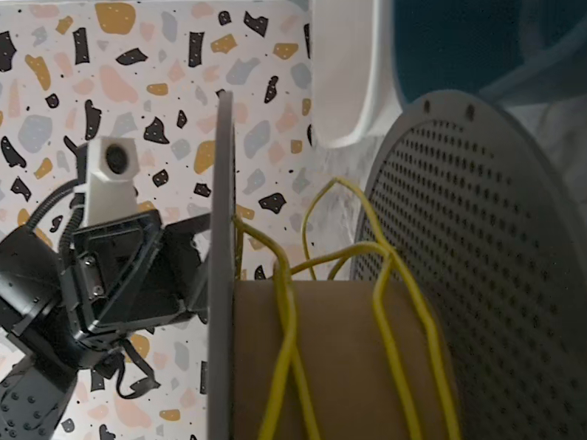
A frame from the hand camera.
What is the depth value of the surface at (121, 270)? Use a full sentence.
In this image, the depth of the surface at (121, 270) is roughly 307 millimetres.
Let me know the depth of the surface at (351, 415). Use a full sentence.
The distance from the camera to the surface at (351, 415) is 128 millimetres.
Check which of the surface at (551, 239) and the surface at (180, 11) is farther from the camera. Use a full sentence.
Of the surface at (551, 239) and the surface at (180, 11), the one farther from the camera is the surface at (180, 11).
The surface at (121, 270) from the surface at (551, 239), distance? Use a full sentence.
The 3D distance between the surface at (121, 270) and the surface at (551, 239) comes to 260 millimetres.
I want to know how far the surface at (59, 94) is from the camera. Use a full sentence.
The range from the camera to the surface at (59, 94) is 782 millimetres.
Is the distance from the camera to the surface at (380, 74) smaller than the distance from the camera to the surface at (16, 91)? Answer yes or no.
Yes.
